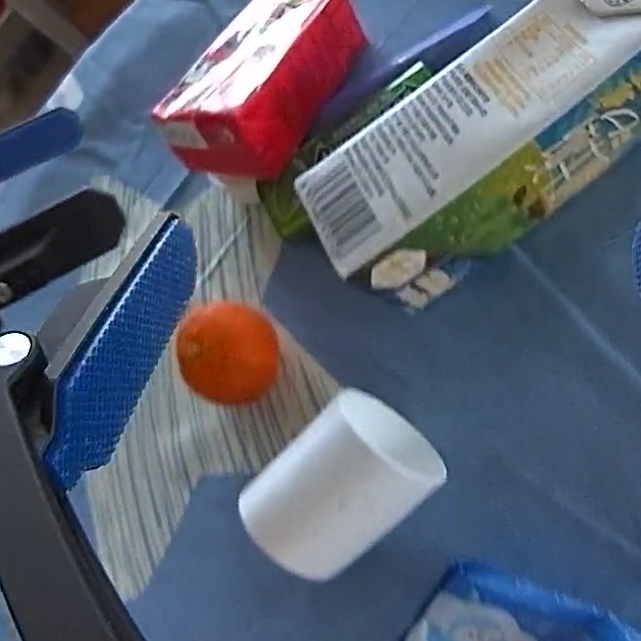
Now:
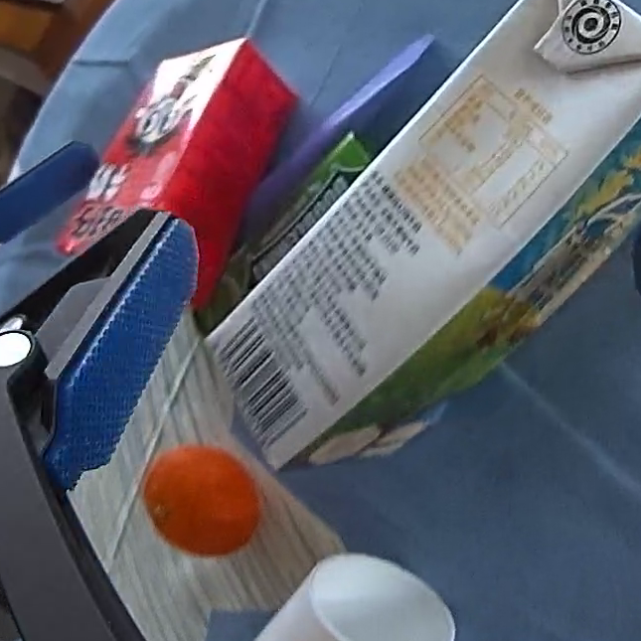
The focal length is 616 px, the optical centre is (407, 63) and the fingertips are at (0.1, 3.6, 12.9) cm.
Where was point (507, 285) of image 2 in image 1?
[544, 145]
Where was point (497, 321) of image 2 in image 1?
[530, 179]
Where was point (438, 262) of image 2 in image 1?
[500, 122]
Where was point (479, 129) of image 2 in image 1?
[537, 44]
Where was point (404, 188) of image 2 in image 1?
[480, 75]
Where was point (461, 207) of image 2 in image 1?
[519, 89]
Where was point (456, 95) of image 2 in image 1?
[523, 21]
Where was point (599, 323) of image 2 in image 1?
[593, 222]
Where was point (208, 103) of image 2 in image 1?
[311, 19]
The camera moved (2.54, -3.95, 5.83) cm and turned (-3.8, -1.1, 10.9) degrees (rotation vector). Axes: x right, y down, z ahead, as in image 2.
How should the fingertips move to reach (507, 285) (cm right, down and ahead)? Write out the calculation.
In image 1: (544, 145)
Lens distortion: large, but it mostly cancels out here
Without the rotation = (544, 145) rotated by (3.8, 1.1, -10.9) degrees = (565, 76)
Shift in y = 76 - 285 = -209 px
Pixels from centre = 76 - 63 = 13 px
Depth = (focal length * move down - pixels from centre * move ahead) / shift = (616 * (-3.95) - 13 * 5.83) / (-209) = (-2433.2 - 75.79) / (-209) = -2508.99 / (-209) = 12.0 cm
Right of the camera ≈ 2.1 cm
Down from the camera ≈ 4.6 cm
Offset = (right, down, depth) - fingertips = (2.1, 4.6, 12.0) - (0.1, 3.6, 12.9) = (2.0, 1.0, -0.9) cm
Between the fingers? yes
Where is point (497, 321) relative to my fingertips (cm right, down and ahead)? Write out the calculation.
In image 1: (530, 179)
Lens distortion: large, but it mostly cancels out here
Without the rotation = (530, 179) rotated by (3.8, 1.1, -10.9) degrees = (557, 112)
Shift in y = 112 - 321 = -209 px
Pixels from centre = 112 - 63 = 49 px
Depth = (focal length * move down - pixels from centre * move ahead) / shift = (616 * (-3.95) - 49 * 5.83) / (-209) = (-2433.2 - 285.67) / (-209) = -2718.87 / (-209) = 13.0 cm
Right of the camera ≈ 2.0 cm
Down from the camera ≈ 5.9 cm
Offset = (right, down, depth) - fingertips = (2.0, 5.9, 13.0) - (0.1, 3.6, 12.9) = (1.9, 2.3, 0.1) cm
Between the fingers? no
